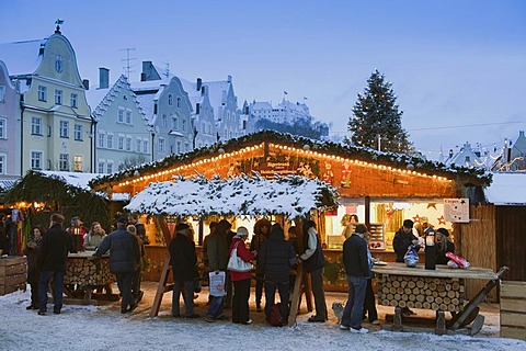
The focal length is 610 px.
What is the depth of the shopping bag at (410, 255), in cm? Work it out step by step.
Edge pixels: (411, 244), (411, 267)
Real span ≈ 34.4 cm
Apparent span = 267 − 244 = 23 px
Distance from the camera = focal length × real span ÷ apparent span = 610 × 34.4 ÷ 23 = 912.3 cm
